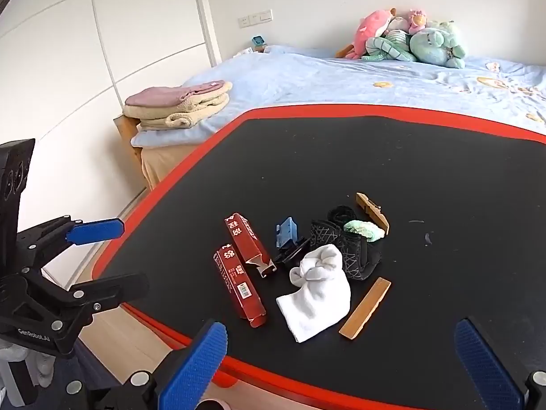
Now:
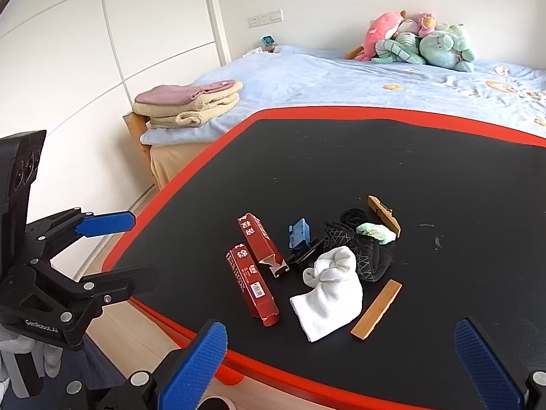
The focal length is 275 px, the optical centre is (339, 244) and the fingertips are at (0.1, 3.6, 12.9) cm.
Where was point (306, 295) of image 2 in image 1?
[292, 294]
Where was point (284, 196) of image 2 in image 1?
[273, 195]
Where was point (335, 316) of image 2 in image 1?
[322, 316]
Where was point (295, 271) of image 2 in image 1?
[282, 270]
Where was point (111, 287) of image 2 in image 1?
[101, 295]
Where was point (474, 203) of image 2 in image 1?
[464, 199]
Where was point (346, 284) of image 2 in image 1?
[332, 282]
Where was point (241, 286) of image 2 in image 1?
[228, 287]
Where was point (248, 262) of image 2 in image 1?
[234, 263]
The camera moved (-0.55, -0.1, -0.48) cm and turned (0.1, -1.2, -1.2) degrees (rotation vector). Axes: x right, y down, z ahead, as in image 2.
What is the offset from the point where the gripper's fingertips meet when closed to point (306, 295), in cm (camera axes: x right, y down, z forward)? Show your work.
Same point in image 1: (292, 294)
Lens distortion: small
With the camera's turn undone = (292, 294) rotated by (-0.1, 1.2, 1.2) degrees = (297, 293)
Shift in x = 297 - 306 = -9 px, too small to triangulate
Depth ≈ 20.3 cm
Right of the camera = (x - centre x) × depth / focal length = (306 - 339) × 20.3 / 275 = -2.4 cm
Down from the camera = (y - centre y) × depth / focal length = (295 - 244) × 20.3 / 275 = 3.8 cm
Offset = (right, down, depth) - fingertips = (-2.4, 3.8, 20.3) - (0.1, 3.6, 12.9) = (-2.5, 0.2, 7.4) cm
Would the fingertips close on that exact spot? no
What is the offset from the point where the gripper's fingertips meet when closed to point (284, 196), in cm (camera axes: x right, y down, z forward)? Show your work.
Same point in image 1: (273, 195)
Lens distortion: small
With the camera's turn undone = (273, 195) rotated by (-0.1, 1.2, 1.2) degrees = (280, 194)
Shift in x = 280 - 284 = -4 px, too small to triangulate
Depth ≈ 33.2 cm
Right of the camera ≈ -6.8 cm
Down from the camera ≈ -5.9 cm
Offset = (right, down, depth) - fingertips = (-6.8, -5.9, 33.2) - (0.1, 3.6, 12.9) = (-6.9, -9.5, 20.3) cm
Would the fingertips close on that exact spot? no
